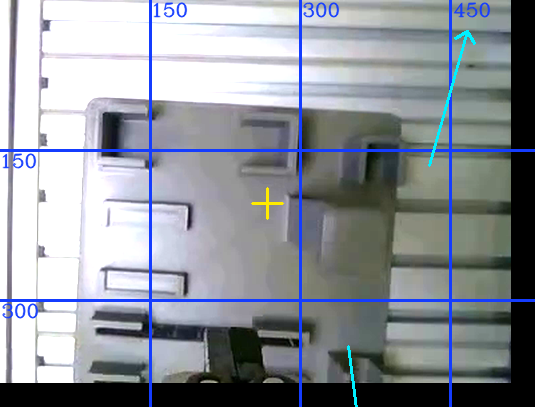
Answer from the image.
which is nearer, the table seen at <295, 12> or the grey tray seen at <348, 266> grey tray
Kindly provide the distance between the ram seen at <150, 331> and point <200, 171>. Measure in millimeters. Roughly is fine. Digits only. 114
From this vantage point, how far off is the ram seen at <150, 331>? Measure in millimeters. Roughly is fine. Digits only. 348
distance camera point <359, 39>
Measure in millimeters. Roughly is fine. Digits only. 378
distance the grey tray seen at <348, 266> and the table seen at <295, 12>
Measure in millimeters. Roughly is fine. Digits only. 209
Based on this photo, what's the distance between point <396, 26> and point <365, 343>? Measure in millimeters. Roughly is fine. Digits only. 222
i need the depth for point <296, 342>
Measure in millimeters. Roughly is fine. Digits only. 354
